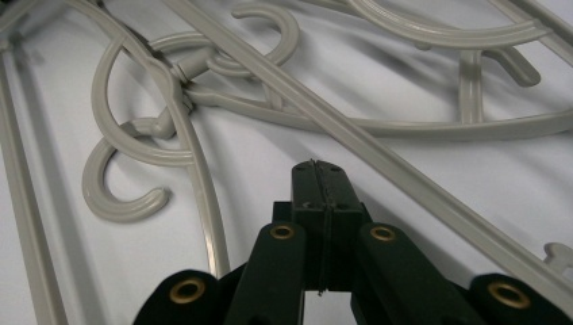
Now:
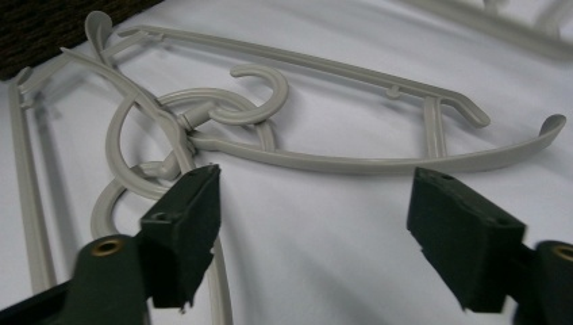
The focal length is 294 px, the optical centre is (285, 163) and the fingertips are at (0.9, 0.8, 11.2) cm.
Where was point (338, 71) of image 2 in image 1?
[359, 12]
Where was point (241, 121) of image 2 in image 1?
[244, 72]
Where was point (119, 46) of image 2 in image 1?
out of view
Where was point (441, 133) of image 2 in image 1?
[478, 93]
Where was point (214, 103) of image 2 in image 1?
[213, 50]
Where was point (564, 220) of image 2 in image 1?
out of view
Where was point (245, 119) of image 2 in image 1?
[248, 71]
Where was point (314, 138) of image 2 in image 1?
[327, 94]
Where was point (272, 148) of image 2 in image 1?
[279, 105]
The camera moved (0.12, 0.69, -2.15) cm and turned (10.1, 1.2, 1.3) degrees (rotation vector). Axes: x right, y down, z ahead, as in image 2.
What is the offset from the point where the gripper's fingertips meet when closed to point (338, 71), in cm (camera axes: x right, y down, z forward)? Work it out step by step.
Same point in image 1: (359, 12)
Lens distortion: small
With the camera's turn undone = (359, 12) rotated by (-10.1, -1.2, -1.3) degrees = (345, 72)
Parallax in x = 345 - 338 = 7 px, too small to triangulate
Depth ≈ 22.8 cm
Right of the camera = (x - centre x) * depth / focal length = (338 - 285) * 22.8 / 294 = 4.1 cm
Down from the camera = (y - centre y) * depth / focal length = (71 - 163) * 22.8 / 294 = -7.1 cm
Offset = (right, down, depth) - fingertips = (4.1, -7.1, 22.8) - (0.9, 0.8, 11.2) = (3.2, -7.9, 11.6) cm
Between the fingers? no
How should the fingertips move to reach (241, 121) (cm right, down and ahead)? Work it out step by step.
Same point in image 1: (244, 72)
Lens distortion: small
With the camera's turn undone = (244, 72) rotated by (-10.1, -1.2, -1.3) degrees = (238, 127)
Parallax in y = 127 - 121 = 6 px, too small to triangulate
Depth ≈ 19.6 cm
Right of the camera = (x - centre x) * depth / focal length = (241 - 285) * 19.6 / 294 = -2.9 cm
Down from the camera = (y - centre y) * depth / focal length = (121 - 163) * 19.6 / 294 = -2.8 cm
Offset = (right, down, depth) - fingertips = (-2.9, -2.8, 19.6) - (0.9, 0.8, 11.2) = (-3.8, -3.6, 8.4) cm
Between the fingers? no
